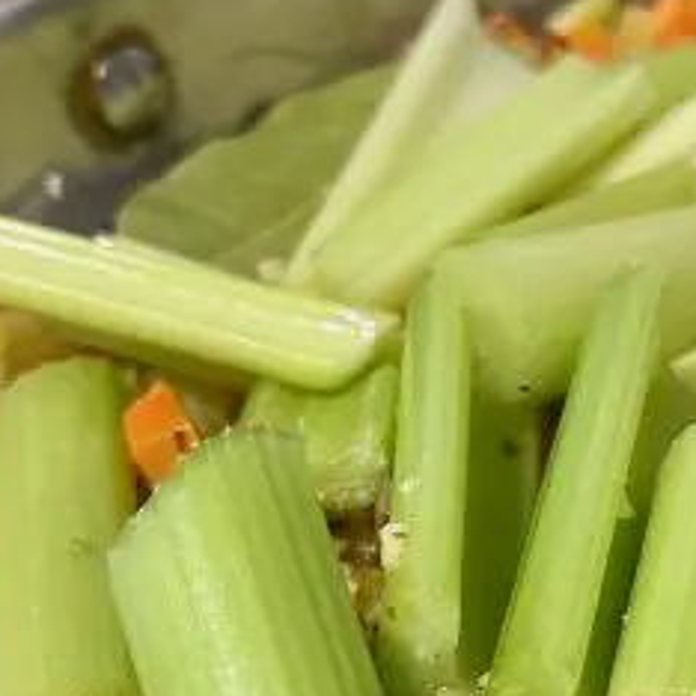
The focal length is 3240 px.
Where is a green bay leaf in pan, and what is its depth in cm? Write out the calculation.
Location: (257, 179)
Edge pixels: (153, 245), (391, 78)
Span in pixels = √((391 - 153)² + (245 - 78)²) = 291 px
True span ≈ 3.3 cm
Depth = focal length × true span / span in pixels = 3240 × 3.3 / 291 = 36.7 cm
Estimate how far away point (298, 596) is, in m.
0.292
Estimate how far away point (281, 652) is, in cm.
28.6
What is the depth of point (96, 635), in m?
0.311
